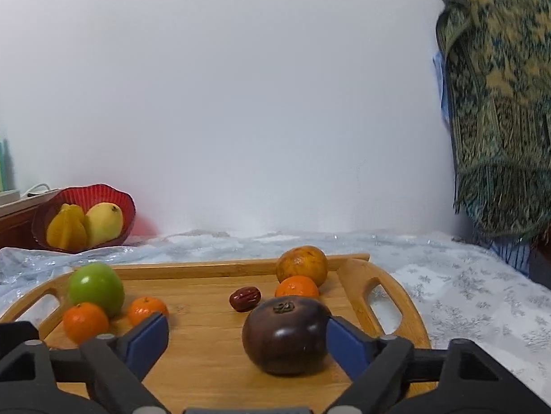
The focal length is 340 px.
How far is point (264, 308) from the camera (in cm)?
23.3
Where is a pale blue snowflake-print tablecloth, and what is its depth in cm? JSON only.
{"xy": [499, 302], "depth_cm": 28.5}
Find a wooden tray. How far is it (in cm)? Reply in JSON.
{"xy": [207, 356], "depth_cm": 24.8}
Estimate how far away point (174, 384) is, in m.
0.22
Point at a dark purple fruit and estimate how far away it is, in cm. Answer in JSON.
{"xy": [286, 335], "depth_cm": 20.6}
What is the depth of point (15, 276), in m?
0.44
